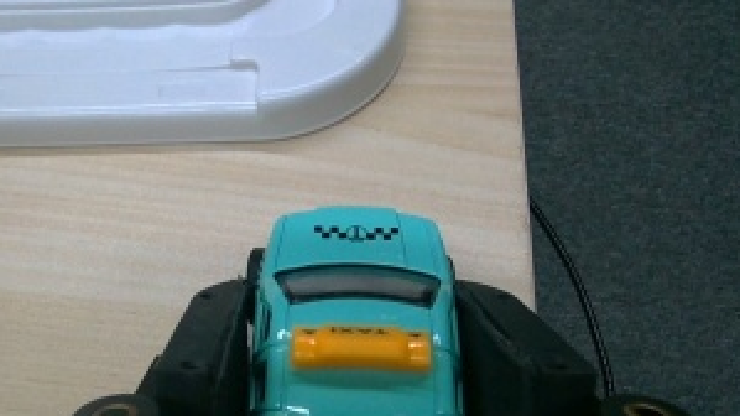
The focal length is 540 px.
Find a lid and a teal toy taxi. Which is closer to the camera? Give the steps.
Lid: at (102, 75), depth ≈ 13.8 cm
Teal toy taxi: at (355, 399), depth ≈ 7.5 cm
Depths: 7.5 < 13.8
Closer: teal toy taxi
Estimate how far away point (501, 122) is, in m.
0.138
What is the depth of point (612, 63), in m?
0.967
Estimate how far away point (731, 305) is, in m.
0.766
